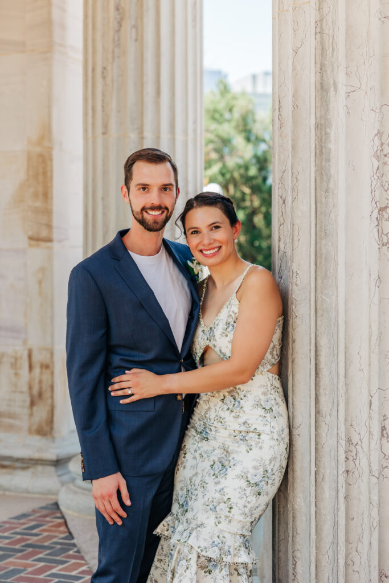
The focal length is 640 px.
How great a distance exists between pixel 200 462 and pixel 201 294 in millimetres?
765

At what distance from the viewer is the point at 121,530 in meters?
2.70

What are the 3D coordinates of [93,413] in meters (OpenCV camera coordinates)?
(-0.42, 0.51, 2.70)

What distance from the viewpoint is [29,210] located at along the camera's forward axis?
19.5 feet

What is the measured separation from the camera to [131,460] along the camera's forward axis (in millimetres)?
2730

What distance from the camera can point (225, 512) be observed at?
8.27ft

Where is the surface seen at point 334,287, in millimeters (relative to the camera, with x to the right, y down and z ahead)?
(490, -15, 2252)

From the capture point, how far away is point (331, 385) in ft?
7.46

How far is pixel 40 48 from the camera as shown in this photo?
5.90 meters

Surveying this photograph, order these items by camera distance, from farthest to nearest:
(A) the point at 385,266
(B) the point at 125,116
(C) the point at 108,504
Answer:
1. (B) the point at 125,116
2. (C) the point at 108,504
3. (A) the point at 385,266

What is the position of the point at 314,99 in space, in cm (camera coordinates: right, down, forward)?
(42, -68, 227)

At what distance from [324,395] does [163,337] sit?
2.55 ft

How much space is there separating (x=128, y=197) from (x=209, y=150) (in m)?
24.2

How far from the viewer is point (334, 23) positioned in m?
2.21

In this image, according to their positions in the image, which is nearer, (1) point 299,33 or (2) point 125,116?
(1) point 299,33

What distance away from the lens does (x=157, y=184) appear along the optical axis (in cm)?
290

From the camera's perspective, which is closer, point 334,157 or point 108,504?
point 334,157

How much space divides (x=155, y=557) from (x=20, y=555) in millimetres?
1895

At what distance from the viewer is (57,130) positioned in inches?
234

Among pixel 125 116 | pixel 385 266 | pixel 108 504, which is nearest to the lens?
pixel 385 266

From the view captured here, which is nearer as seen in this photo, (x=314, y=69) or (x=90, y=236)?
(x=314, y=69)

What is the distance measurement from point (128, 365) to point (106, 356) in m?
0.11

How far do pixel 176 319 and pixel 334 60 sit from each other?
1.29 metres
